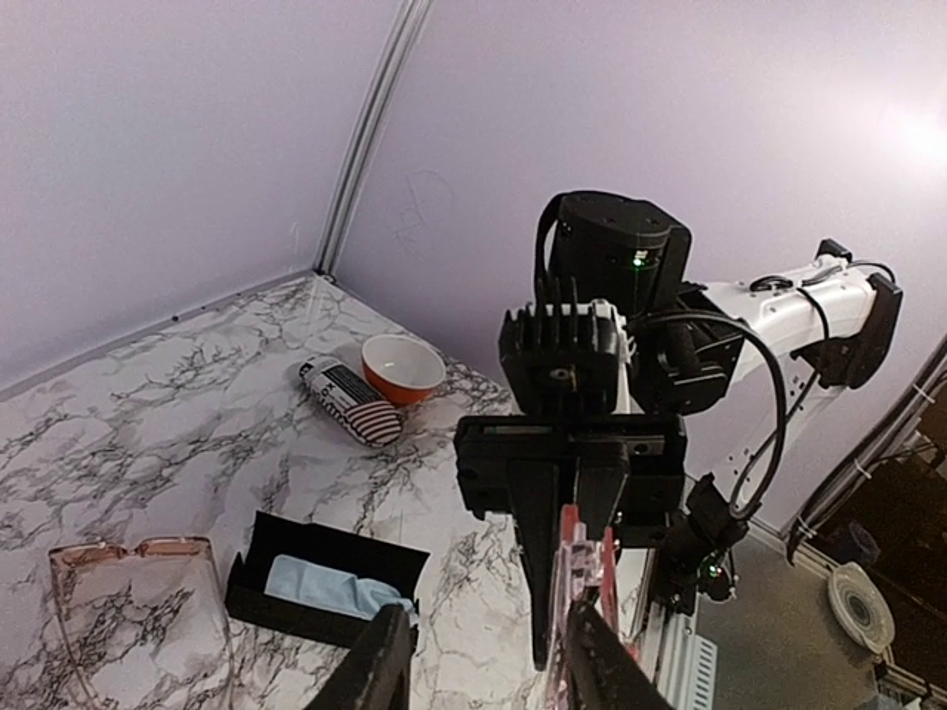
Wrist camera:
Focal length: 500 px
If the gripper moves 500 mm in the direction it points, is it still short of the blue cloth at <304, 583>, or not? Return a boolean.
false
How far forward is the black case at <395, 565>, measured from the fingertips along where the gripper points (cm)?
It's 24.6 cm.
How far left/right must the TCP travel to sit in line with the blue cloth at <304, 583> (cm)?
15.9 cm to the left to line up with the blue cloth at <304, 583>.
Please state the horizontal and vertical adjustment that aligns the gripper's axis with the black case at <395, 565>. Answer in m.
The alignment correction needed for the black case at <395, 565> in gripper coordinates is 0.080 m to the left and 0.252 m down.
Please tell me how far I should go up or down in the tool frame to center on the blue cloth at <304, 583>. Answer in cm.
The up/down move of the end effector in its own frame that lines it up with the blue cloth at <304, 583> is 25.2 cm down.
